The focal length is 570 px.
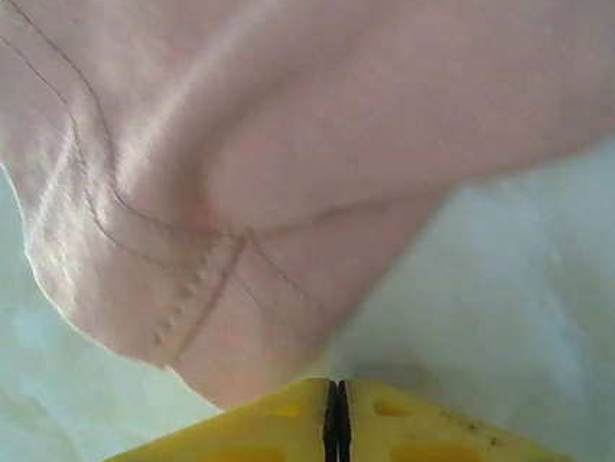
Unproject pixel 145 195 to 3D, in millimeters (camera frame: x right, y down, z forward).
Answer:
(-28, -6, 99)

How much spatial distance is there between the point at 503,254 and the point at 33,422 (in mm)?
98

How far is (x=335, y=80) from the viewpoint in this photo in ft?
0.294

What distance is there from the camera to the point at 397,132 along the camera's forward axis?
3.47 inches

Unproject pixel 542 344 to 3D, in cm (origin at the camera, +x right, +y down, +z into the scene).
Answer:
(3.6, 1.8, 8.7)

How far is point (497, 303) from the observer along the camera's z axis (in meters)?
0.088

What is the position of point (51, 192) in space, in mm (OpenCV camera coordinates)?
(-48, -7, 109)

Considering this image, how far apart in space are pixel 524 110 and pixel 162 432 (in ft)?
0.285

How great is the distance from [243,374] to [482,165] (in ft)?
0.181

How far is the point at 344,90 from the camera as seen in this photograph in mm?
90

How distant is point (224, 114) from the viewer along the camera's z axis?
94mm

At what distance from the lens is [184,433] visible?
7.5 centimetres

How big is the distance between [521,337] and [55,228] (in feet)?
0.278

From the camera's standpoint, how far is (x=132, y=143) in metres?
0.101

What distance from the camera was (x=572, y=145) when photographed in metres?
0.081

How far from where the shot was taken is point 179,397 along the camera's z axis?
0.356 ft

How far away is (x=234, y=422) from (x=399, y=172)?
44mm

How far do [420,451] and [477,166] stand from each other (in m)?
0.041

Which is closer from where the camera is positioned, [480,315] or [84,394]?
[480,315]
